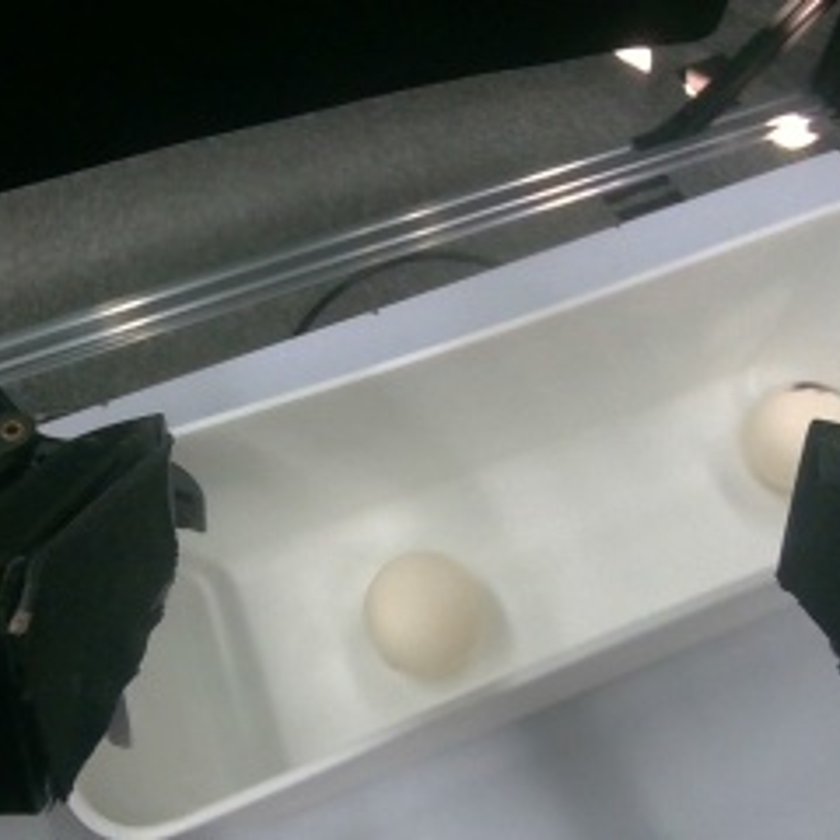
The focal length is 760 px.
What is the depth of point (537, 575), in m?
0.284
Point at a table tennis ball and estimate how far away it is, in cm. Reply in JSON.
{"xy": [775, 407], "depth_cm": 30.3}
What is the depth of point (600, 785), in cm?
24.7
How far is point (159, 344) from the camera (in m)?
1.200
